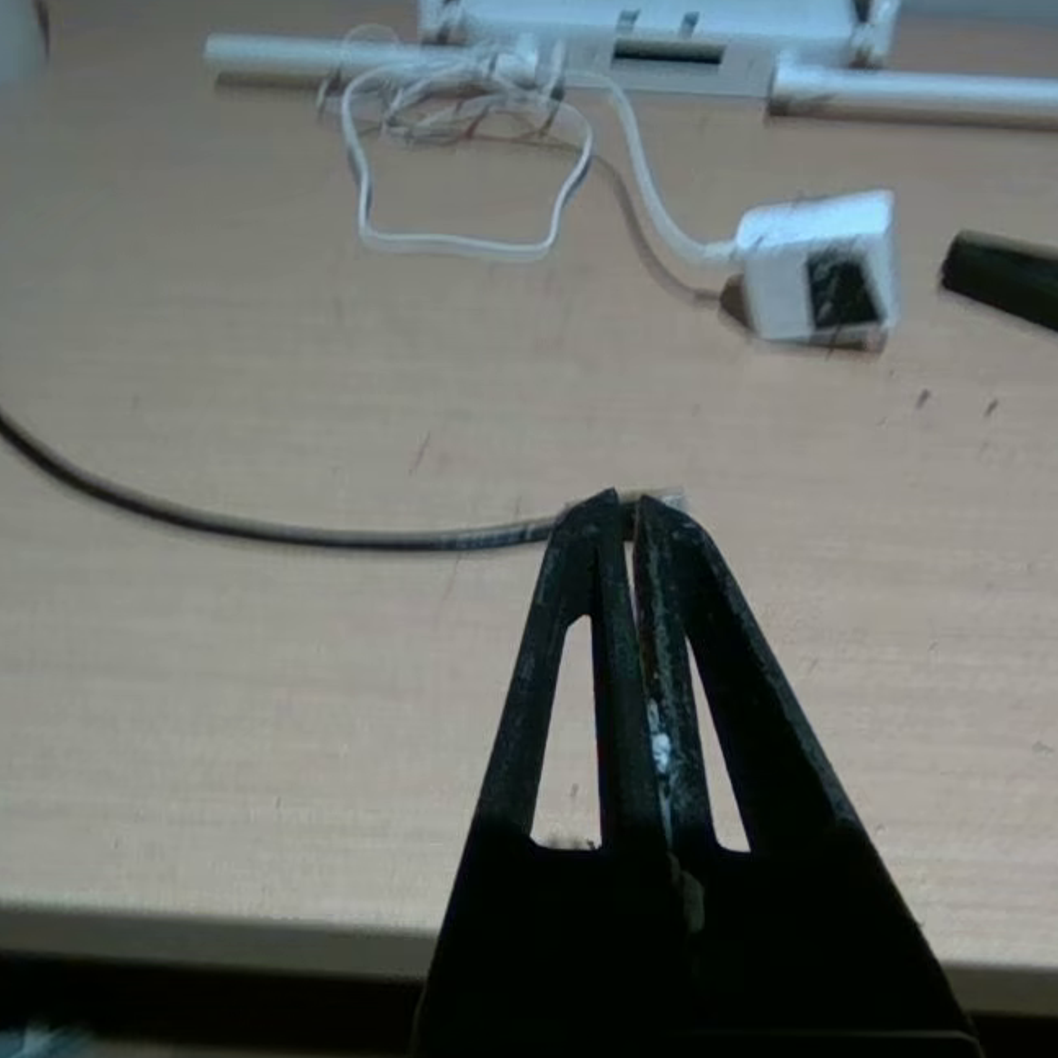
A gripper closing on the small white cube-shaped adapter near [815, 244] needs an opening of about 5.6 centimeters.
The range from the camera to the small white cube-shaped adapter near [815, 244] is 39.6 centimeters.
